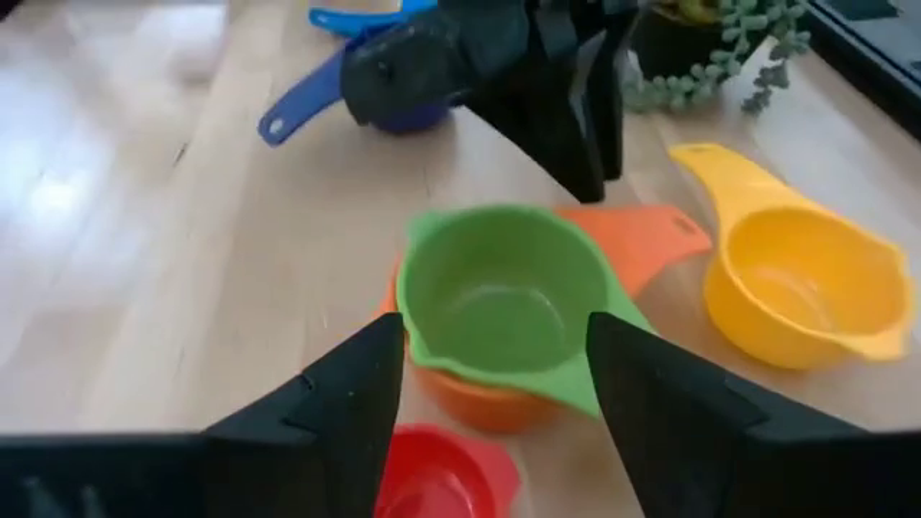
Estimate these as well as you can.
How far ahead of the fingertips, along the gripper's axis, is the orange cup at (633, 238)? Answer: 9.0 centimetres
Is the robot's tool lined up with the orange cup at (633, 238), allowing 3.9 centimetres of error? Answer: no
